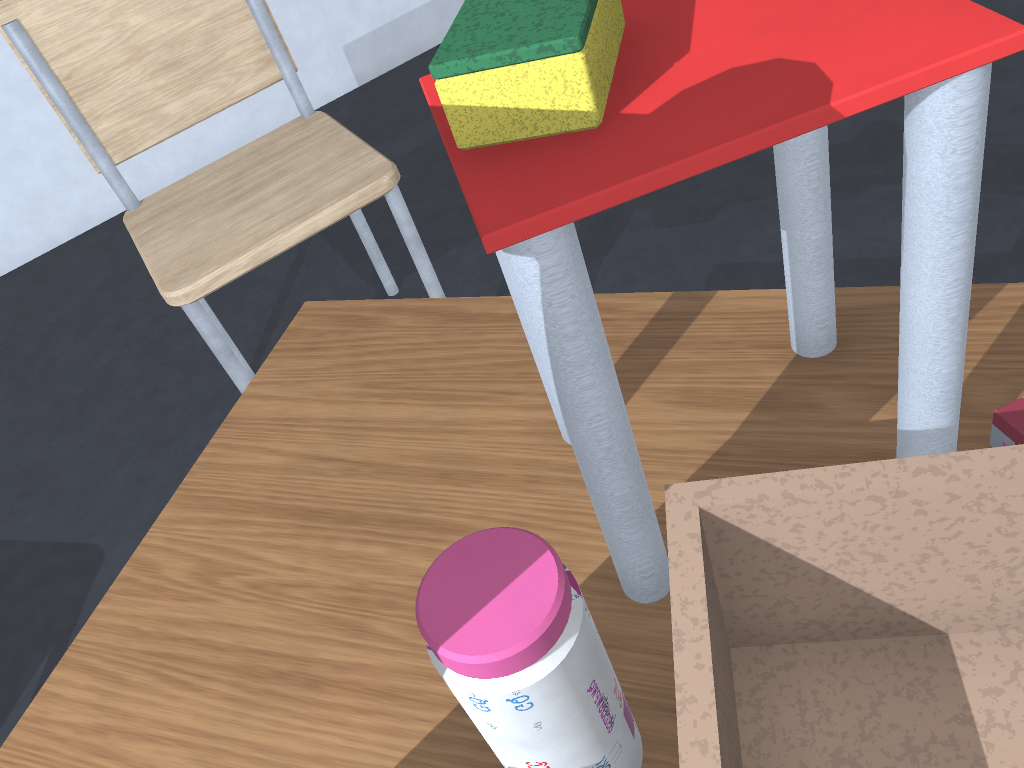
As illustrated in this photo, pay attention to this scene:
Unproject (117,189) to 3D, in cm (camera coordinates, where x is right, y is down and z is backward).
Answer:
(-73.0, -36.0, -160.1)

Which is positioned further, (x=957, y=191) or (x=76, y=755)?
(x=76, y=755)

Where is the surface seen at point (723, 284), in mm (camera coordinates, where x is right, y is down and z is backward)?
(419, -197, -1714)

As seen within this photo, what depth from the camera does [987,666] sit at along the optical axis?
0.39m

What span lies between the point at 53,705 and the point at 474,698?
35.7cm

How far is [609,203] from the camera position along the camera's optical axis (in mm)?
305

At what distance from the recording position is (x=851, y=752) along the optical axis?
38.4 centimetres

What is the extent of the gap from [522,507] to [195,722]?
0.23 meters

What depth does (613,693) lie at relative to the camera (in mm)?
360

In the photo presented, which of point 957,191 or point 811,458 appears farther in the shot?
point 811,458

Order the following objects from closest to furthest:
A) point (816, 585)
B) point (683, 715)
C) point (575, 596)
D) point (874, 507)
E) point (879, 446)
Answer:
point (683, 715)
point (575, 596)
point (874, 507)
point (816, 585)
point (879, 446)

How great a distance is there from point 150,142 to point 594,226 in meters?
0.94

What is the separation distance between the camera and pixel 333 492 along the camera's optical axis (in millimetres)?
599

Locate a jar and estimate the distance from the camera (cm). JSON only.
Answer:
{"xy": [525, 654], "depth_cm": 30.2}

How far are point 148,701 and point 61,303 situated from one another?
226.4 cm

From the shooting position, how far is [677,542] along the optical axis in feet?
1.14

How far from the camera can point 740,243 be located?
179.1 cm

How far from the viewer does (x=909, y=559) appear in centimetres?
37.1
